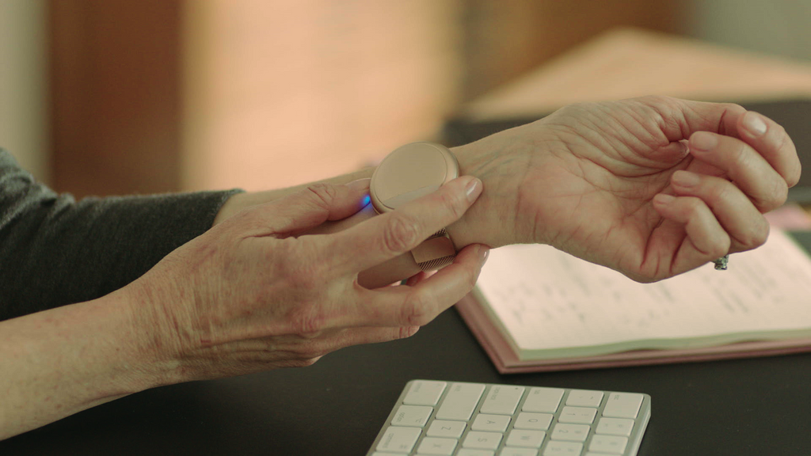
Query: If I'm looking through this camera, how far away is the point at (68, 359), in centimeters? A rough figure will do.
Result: Depth: 52 cm.
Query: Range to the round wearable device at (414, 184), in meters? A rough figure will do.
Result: About 0.56 m.
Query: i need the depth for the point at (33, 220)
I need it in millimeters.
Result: Approximately 625 mm.
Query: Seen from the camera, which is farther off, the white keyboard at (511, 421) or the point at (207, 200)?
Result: The point at (207, 200), I'd say.
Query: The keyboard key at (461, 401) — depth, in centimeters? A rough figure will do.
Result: Somewhere near 51 cm.
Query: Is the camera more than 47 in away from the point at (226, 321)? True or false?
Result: False
